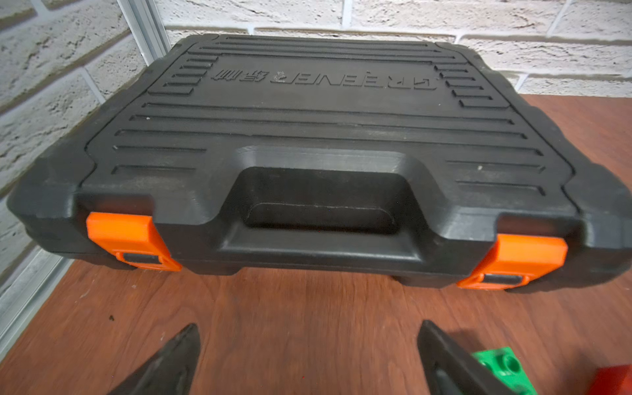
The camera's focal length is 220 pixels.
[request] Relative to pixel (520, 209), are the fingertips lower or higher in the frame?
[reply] In the frame, the fingertips appear lower than pixel (520, 209).
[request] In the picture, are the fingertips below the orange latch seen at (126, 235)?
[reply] Yes.
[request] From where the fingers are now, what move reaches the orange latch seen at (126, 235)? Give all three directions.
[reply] 9.9cm to the left, 2.1cm up and 3.6cm forward from the fingertips.
